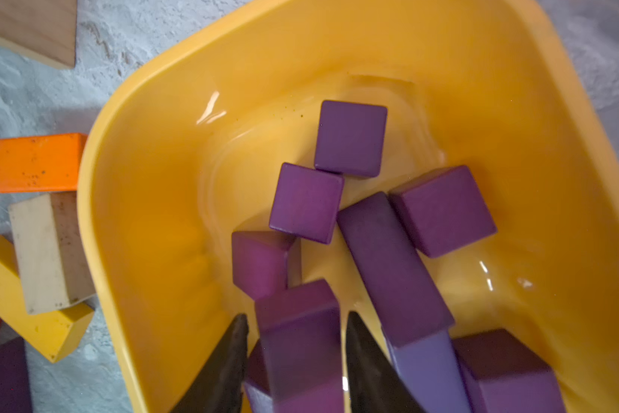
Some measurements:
how far do the fingers have to go forward to get to the bin at column 151, row 180
(a) 68 millimetres
(b) 42 millimetres
(b)
I'd like the distance from the camera to the blurred purple brick at column 298, row 336.
(a) 21 millimetres
(b) 11 millimetres
(c) 43 millimetres
(d) 85 millimetres
(d)
You're trying to reach the bin at column 151, row 180. Move left or right?
(a) right
(b) left
(b)
